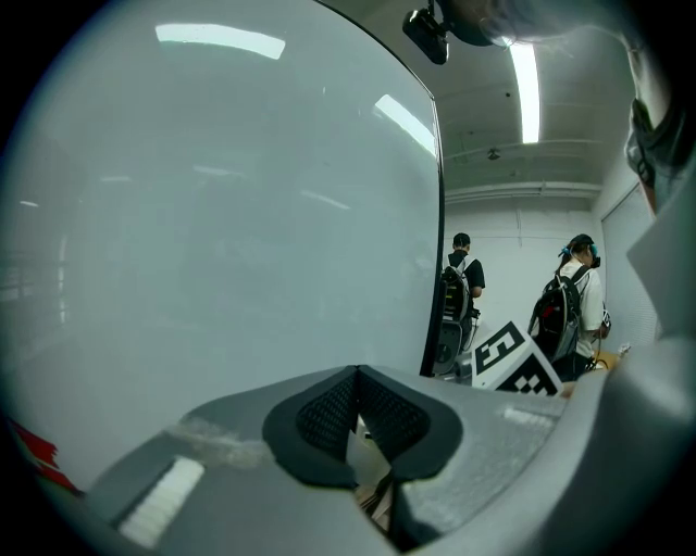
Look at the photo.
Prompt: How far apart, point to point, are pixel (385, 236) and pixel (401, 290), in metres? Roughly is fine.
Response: I get 0.08 m.

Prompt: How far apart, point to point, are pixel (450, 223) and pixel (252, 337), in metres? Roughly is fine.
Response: I get 3.03 m.

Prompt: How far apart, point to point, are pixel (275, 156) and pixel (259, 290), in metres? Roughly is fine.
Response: I get 0.11 m.

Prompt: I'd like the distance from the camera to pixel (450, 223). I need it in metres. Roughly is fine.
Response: About 2.39 m.

